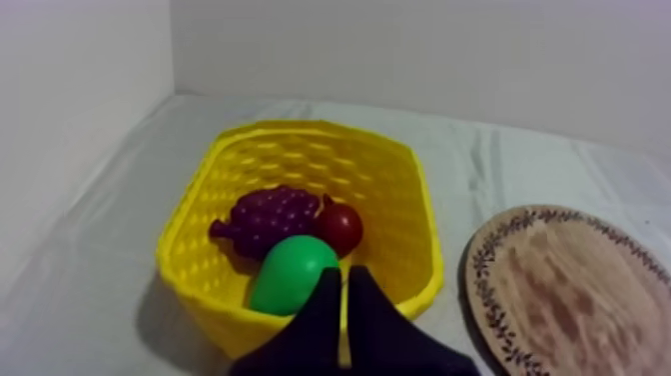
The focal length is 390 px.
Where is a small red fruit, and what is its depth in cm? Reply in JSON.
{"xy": [340, 227], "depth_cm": 37.2}
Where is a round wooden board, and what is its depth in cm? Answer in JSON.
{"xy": [569, 291], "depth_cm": 36.7}
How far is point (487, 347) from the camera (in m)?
0.312
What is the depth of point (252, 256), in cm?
35.2
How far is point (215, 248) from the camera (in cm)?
33.8
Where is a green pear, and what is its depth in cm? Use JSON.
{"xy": [291, 272], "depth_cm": 30.5}
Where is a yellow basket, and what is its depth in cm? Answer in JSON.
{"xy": [414, 210], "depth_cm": 32.8}
